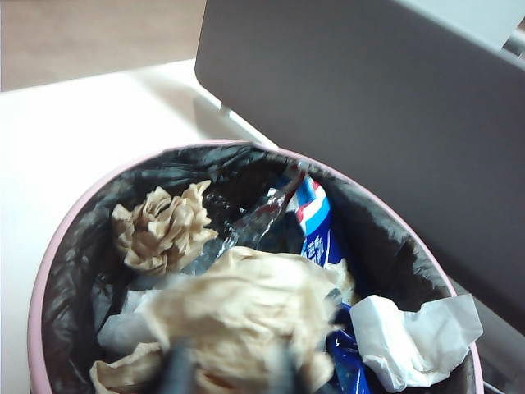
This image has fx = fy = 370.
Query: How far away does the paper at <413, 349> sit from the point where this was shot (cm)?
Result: approximately 21.4 centimetres
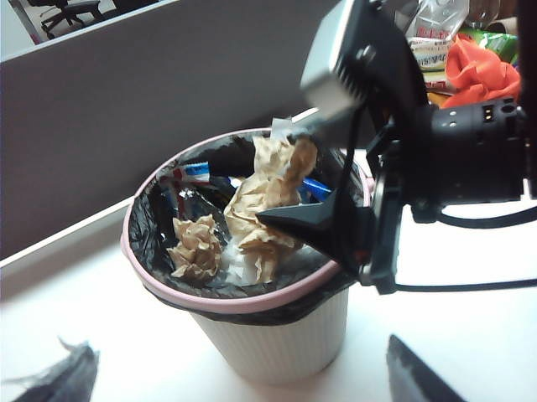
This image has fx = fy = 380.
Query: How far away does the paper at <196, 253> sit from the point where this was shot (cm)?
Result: approximately 34.2 centimetres
